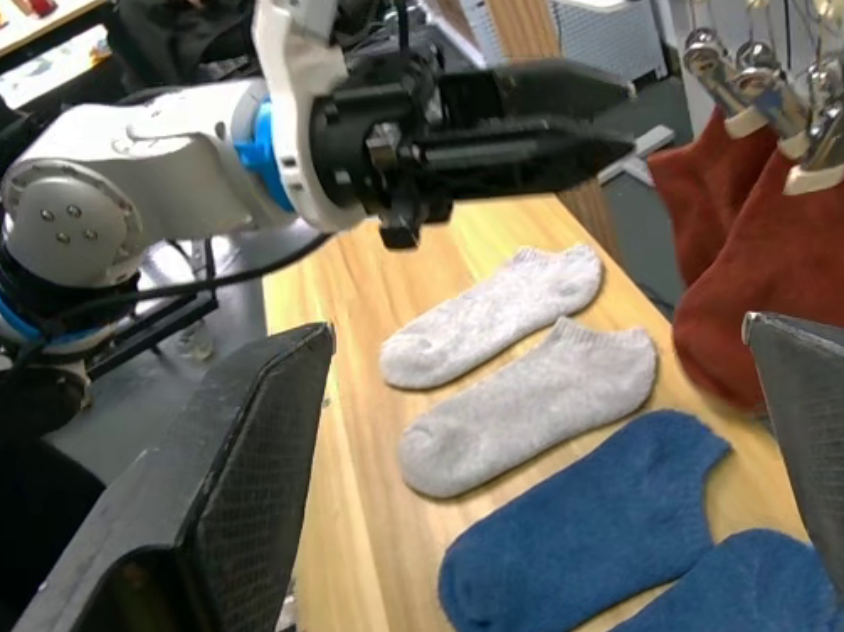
<question>To tow the blue sock at (611, 528) closer to the centre of the photo, which side of it should the rope be tied to, right or left?</question>
<answer>left</answer>
<question>Suppose wrapping paper unrolled sideways across the frame reached the blue sock at (611, 528) first and the rust sock at (834, 256) second. Which edge, left or right, did it start at?</question>
<answer>left</answer>
<question>Suppose the image is cut in two down the middle and only the left piece is saved. Is the rust sock at (834, 256) in the saved piece?</question>
<answer>no</answer>
